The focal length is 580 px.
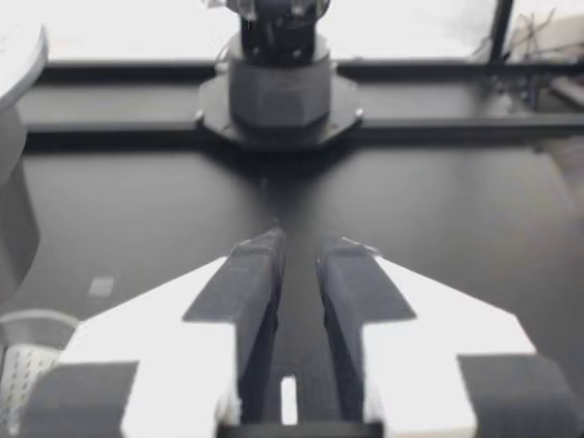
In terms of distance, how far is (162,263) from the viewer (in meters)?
0.530

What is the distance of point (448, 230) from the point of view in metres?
0.575

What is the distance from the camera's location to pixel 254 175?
633mm

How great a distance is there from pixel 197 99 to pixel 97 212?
234mm

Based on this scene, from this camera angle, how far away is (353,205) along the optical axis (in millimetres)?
600

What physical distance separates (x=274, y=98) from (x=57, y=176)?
0.247 meters

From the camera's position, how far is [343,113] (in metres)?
0.693

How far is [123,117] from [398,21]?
415mm

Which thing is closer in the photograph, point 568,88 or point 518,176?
point 518,176

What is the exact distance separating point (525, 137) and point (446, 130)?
9.9 cm

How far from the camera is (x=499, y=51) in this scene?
0.831 meters

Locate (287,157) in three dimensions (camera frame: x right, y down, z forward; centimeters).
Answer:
(-2.5, -6.6, 66.0)

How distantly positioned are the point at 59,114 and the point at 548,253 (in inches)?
22.74

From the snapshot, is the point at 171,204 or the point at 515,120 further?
the point at 515,120

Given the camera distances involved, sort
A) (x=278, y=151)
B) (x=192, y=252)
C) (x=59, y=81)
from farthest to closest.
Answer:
(x=59, y=81)
(x=278, y=151)
(x=192, y=252)

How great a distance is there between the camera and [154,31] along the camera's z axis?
0.838 meters

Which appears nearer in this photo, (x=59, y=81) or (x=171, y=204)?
(x=171, y=204)

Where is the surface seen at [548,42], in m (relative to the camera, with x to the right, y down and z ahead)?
(0.361, -0.263, 0.879)

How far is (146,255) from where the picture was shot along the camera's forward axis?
0.536 m

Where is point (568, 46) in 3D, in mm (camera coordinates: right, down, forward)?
(391, -256, 878)

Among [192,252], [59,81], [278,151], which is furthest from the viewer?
[59,81]

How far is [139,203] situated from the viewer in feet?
1.941

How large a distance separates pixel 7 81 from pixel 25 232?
72 millimetres
